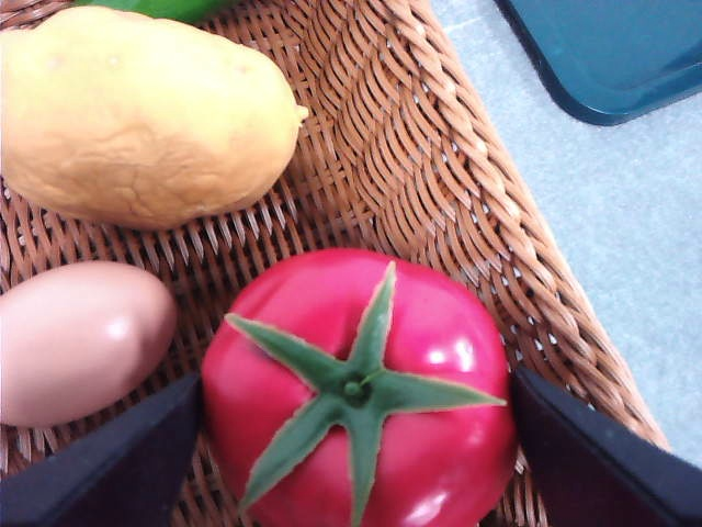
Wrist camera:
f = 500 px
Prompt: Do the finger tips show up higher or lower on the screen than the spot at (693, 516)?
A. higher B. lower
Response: A

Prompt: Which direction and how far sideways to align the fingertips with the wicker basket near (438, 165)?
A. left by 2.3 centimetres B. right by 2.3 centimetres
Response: B

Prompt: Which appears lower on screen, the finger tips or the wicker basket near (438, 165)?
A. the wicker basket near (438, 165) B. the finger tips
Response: B

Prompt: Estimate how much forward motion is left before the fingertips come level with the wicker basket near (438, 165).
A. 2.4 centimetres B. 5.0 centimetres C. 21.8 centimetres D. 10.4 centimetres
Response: B

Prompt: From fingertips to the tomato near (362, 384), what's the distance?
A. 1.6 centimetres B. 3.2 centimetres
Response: A

